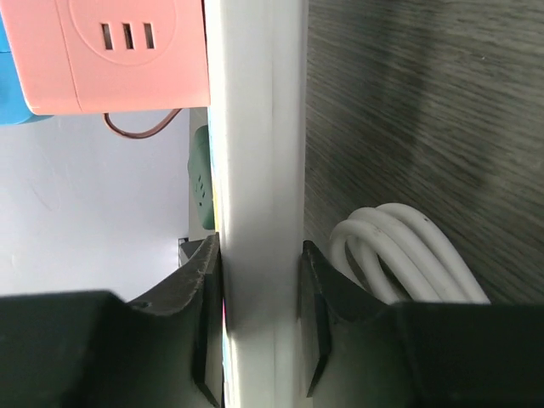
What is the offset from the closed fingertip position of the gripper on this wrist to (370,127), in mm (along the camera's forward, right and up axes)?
(5, 48, 53)

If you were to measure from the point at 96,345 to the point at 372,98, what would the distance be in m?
0.145

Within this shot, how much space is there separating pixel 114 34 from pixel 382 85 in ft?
0.348

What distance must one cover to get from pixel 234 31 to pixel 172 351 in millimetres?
87

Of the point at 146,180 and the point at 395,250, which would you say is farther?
the point at 146,180

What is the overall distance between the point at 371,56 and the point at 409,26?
0.022 metres

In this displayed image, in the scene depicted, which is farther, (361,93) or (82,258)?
(82,258)

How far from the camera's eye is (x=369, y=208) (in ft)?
0.440

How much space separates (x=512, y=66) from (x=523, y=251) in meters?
0.056

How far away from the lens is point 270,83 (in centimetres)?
10.3

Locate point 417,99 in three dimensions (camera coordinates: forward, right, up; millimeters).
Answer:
(129, 56, 41)

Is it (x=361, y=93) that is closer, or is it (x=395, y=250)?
(x=395, y=250)

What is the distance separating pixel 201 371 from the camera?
84mm

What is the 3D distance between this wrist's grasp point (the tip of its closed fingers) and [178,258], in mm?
611

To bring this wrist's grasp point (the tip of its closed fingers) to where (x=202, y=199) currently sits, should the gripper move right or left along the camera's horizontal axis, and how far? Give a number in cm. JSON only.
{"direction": "left", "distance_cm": 4.5}

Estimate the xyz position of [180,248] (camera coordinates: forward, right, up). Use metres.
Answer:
(0.698, -0.194, -0.094)

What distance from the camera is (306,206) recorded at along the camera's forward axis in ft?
0.709

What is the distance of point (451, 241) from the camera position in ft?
0.406

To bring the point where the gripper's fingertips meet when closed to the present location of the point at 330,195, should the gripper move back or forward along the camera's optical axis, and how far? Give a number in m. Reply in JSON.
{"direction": "forward", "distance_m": 0.041}

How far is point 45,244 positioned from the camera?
1.865 ft

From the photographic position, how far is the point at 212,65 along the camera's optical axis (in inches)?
4.08

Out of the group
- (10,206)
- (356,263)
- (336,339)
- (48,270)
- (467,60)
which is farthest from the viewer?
(48,270)

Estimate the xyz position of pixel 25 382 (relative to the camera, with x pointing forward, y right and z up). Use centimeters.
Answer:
(3.0, -2.3, -1.6)

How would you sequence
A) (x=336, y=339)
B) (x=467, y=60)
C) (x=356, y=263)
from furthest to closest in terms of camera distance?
(x=356, y=263), (x=467, y=60), (x=336, y=339)

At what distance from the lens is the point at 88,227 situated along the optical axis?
0.585m

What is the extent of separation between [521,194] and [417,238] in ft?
0.108

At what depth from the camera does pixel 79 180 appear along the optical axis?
1.733ft
